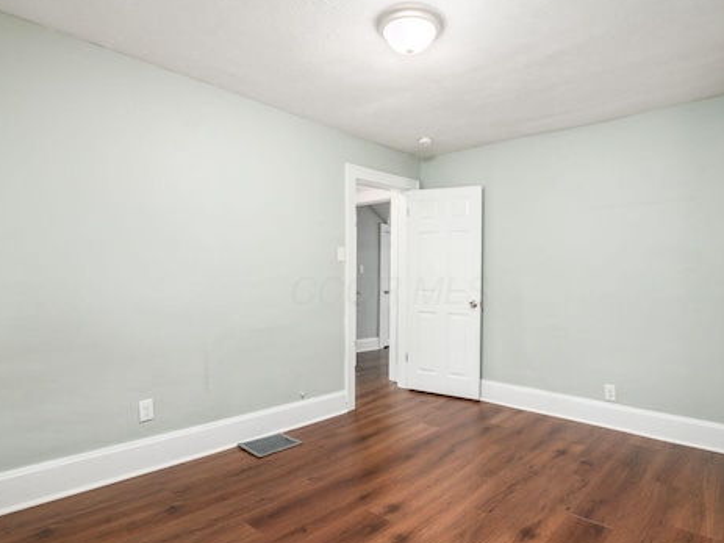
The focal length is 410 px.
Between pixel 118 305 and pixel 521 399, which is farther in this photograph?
pixel 521 399

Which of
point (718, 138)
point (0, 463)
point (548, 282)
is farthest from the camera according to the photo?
point (548, 282)

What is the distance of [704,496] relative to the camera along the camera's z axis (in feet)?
6.88

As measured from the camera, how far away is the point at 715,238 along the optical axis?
2.76 metres

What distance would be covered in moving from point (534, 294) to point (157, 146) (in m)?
3.22

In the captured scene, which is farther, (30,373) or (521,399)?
(521,399)

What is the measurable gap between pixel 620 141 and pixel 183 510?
156 inches

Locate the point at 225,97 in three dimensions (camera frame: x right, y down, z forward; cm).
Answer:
(-95, -123, 303)

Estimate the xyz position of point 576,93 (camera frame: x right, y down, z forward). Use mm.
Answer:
(1523, -1249, 2818)

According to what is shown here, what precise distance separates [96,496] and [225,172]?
2138 mm

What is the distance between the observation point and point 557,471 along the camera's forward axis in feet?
8.03

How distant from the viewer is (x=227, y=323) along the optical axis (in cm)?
300

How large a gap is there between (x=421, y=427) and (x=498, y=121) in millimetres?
2637

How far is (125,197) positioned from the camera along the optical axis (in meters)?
2.58

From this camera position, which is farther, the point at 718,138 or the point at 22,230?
the point at 718,138

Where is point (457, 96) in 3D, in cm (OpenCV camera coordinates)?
(71, -126, 295)

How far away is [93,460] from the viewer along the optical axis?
2.39 m

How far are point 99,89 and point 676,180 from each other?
12.9ft

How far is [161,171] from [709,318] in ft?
12.8

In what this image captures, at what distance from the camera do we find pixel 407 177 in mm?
4409

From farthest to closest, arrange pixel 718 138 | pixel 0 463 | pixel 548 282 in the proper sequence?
pixel 548 282
pixel 718 138
pixel 0 463

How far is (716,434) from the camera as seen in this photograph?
2654mm

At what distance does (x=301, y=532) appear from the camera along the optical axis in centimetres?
192
